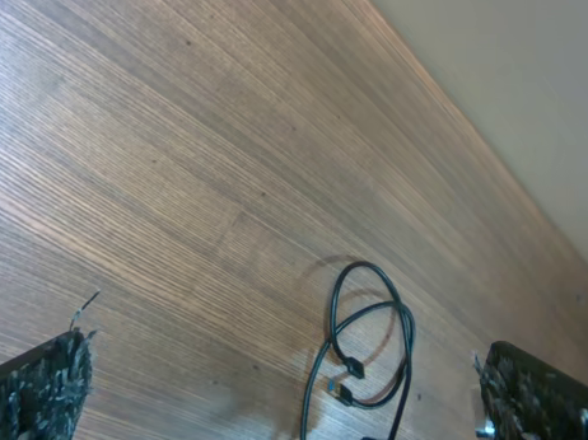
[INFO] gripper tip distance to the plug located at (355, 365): 35.1 cm.
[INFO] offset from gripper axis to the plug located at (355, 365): Right: 6.4 cm; down: 25.1 cm.
